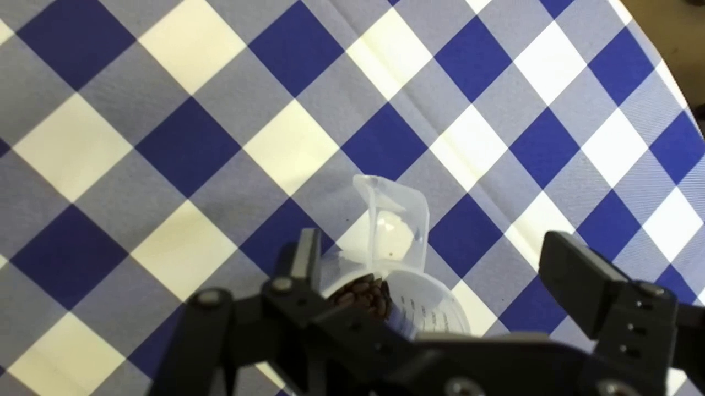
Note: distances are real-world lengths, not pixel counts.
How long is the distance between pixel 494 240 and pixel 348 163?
118 mm

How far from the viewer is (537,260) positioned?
29.2 cm

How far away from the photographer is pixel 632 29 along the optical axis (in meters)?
0.31

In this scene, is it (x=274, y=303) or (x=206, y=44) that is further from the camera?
(x=206, y=44)

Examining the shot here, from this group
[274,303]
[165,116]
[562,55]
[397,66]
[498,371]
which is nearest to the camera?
[498,371]

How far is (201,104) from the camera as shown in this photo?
9.43 inches

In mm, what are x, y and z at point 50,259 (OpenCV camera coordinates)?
(-167, 34, 223)

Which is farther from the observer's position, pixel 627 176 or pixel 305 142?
pixel 627 176

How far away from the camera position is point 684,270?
324mm

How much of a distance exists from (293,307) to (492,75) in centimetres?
23.8

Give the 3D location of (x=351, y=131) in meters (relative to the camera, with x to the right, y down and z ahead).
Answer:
(0.000, -0.043, 0.260)

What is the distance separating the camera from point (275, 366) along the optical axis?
0.383 ft

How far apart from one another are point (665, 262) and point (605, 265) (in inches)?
9.90

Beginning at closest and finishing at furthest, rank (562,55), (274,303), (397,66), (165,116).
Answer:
(274,303) → (165,116) → (397,66) → (562,55)

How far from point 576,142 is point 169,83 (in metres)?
0.28

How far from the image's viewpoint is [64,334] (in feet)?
0.74

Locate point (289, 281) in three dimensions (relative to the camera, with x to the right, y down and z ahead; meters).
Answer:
(-0.018, 0.024, 0.116)

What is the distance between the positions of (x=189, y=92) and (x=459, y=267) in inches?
8.13

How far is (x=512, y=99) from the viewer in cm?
28.5

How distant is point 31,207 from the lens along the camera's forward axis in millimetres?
221

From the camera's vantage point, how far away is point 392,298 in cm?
25.8

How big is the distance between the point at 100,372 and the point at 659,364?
0.858ft

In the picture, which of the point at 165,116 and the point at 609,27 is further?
the point at 609,27
